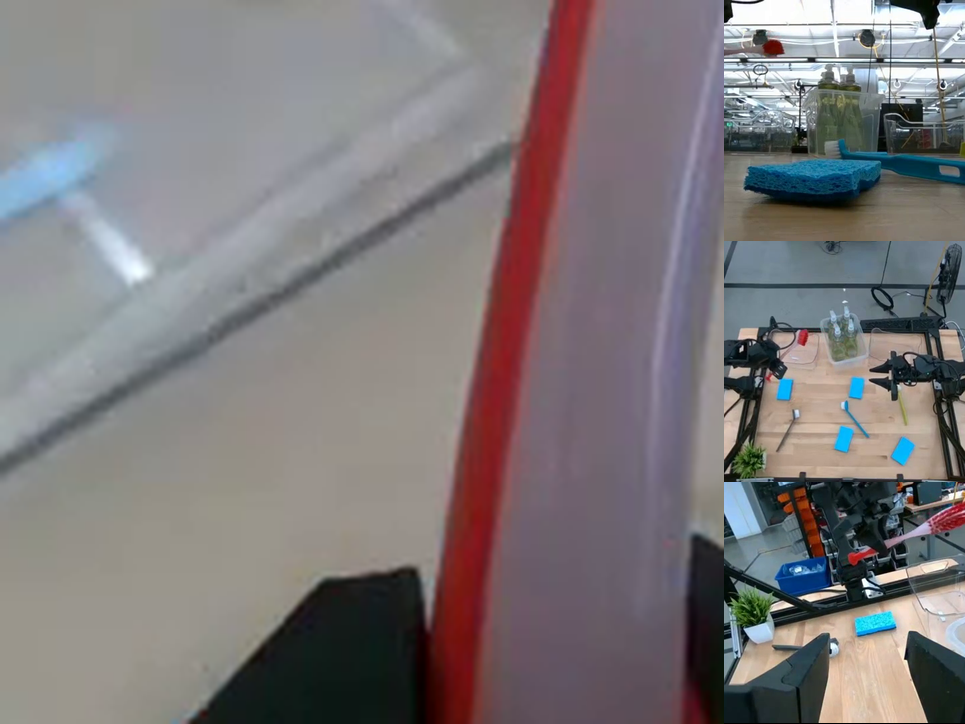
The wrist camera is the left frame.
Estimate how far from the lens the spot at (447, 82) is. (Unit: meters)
0.327 meters
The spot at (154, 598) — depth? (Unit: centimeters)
30.7 centimeters
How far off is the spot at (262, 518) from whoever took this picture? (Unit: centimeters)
31.0 centimeters
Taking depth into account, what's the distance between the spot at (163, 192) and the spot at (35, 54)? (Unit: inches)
1.6 inches
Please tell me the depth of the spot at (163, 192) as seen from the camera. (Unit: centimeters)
32.0 centimeters
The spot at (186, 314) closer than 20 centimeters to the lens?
Nope
